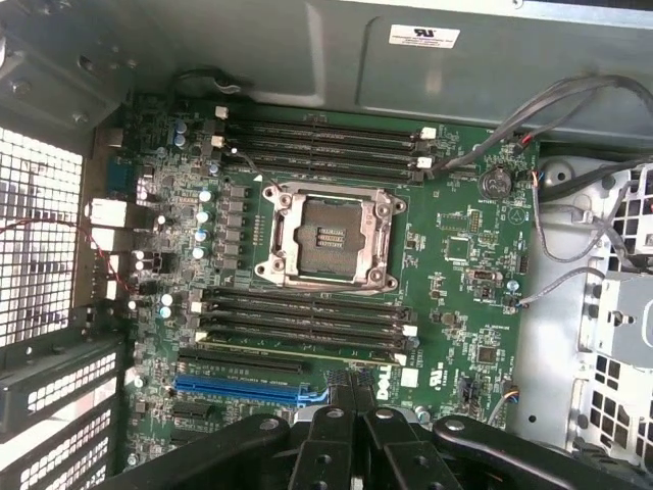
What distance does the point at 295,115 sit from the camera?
0.291 meters

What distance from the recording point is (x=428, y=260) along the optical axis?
11.43 inches

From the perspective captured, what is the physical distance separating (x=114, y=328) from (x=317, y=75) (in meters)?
0.228

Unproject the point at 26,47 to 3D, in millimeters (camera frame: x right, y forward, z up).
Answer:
(-129, 171, 87)

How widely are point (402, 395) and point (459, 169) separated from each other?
169mm

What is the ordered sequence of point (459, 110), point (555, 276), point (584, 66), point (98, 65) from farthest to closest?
point (555, 276) > point (459, 110) > point (98, 65) > point (584, 66)

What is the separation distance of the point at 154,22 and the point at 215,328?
7.57 inches

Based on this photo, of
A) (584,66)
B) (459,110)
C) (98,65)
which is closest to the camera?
(584,66)

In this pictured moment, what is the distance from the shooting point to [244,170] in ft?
0.959

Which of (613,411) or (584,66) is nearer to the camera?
(584,66)

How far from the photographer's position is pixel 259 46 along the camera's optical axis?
216 mm

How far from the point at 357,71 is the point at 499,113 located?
104mm

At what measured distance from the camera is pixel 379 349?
289 millimetres

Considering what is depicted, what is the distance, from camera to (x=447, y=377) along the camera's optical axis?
11.45 inches

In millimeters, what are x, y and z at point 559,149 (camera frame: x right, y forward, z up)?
(175, 298, 75)

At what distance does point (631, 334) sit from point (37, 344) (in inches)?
14.58

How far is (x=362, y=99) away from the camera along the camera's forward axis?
0.882ft

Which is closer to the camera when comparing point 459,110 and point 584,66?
point 584,66

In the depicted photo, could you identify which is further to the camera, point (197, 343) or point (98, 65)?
point (197, 343)

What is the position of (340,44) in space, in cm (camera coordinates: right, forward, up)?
(0.7, 19.9, 10.2)

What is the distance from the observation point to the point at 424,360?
0.291 metres

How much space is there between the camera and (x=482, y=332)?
290mm

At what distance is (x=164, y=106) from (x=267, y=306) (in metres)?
0.166
